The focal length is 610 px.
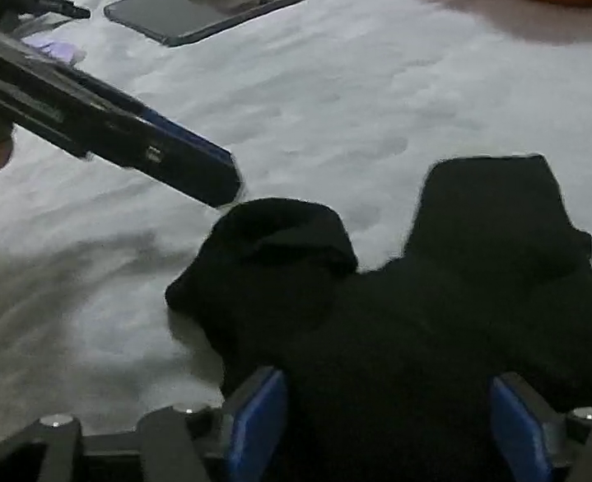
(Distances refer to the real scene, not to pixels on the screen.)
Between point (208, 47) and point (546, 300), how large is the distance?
46.1cm

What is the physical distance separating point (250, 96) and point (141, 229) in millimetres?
165

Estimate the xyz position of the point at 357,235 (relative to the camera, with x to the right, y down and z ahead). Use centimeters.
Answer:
(3.4, -0.3, 33.3)

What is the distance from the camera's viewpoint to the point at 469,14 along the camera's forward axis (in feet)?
1.811

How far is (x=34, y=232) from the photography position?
385 millimetres

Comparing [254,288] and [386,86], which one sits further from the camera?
[386,86]

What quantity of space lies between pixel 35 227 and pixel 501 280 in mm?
306

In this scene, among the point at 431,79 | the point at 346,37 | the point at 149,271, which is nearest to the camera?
the point at 149,271

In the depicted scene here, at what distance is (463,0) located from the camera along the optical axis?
0.582 meters

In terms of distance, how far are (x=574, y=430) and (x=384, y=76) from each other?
0.413m

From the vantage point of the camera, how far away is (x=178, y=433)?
0.094 metres

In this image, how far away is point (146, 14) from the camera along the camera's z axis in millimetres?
690

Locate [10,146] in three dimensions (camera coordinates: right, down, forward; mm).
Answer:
(-139, -44, 271)

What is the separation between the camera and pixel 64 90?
0.714ft

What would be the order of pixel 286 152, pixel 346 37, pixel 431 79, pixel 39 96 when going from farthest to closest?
pixel 346 37, pixel 431 79, pixel 286 152, pixel 39 96

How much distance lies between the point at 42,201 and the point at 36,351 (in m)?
0.149

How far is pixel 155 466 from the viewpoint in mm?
82

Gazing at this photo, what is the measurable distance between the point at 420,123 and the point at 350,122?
0.162 ft

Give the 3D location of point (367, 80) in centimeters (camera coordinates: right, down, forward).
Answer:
(5.5, -12.7, 47.2)

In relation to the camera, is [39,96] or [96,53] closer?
[39,96]

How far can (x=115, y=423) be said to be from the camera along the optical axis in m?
0.260

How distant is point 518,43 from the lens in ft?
1.615

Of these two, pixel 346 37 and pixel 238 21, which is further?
pixel 238 21
